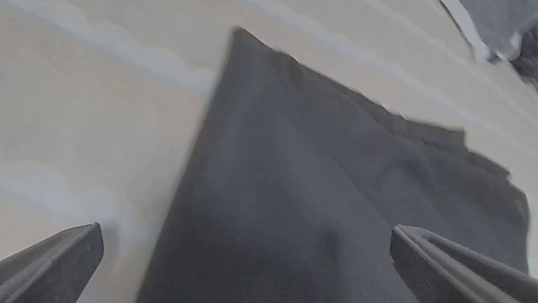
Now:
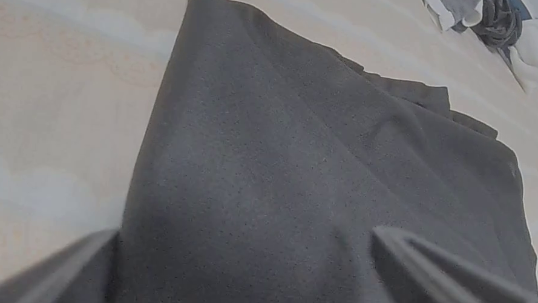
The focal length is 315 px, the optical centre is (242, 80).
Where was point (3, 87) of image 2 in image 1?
[66, 119]
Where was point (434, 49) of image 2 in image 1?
[464, 84]
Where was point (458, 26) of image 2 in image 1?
[492, 58]
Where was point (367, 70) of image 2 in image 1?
[390, 112]
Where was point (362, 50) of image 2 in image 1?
[389, 89]
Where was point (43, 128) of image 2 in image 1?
[99, 156]
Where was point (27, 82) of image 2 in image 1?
[87, 115]
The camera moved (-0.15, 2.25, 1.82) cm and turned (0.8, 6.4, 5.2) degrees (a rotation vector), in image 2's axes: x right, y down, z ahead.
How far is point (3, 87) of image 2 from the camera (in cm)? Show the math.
Same point in image 1: (66, 119)
Lens distortion: too large to triangulate
Depth ≈ 9.4 cm
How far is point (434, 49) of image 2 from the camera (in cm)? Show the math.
Same point in image 1: (464, 84)
Lens distortion: too large to triangulate
Depth ≈ 31.4 cm
